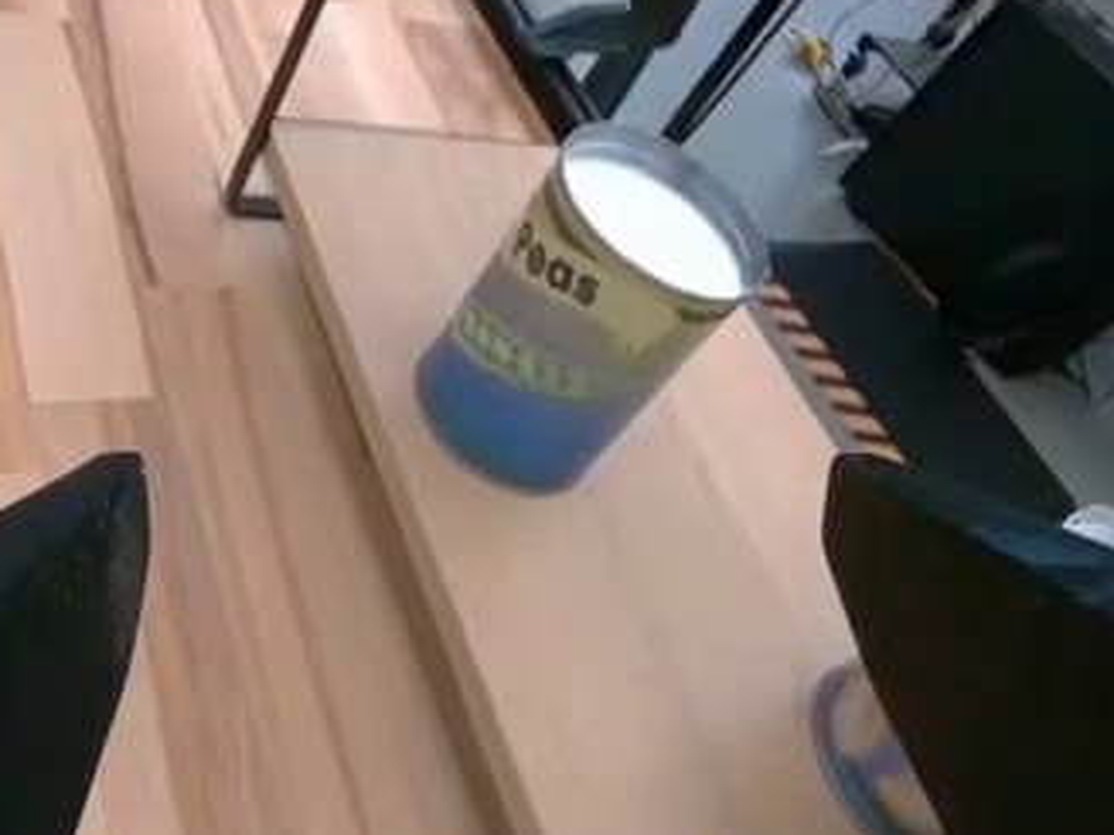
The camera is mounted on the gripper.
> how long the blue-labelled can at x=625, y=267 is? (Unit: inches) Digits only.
4.5
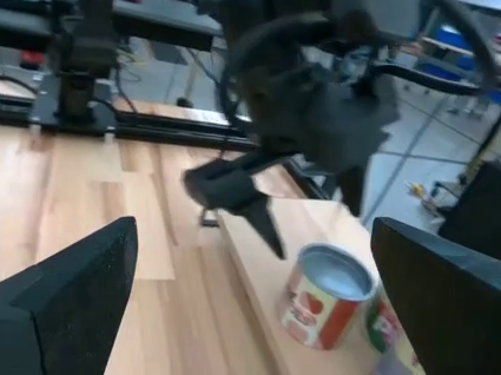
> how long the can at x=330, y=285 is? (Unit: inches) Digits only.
3.2
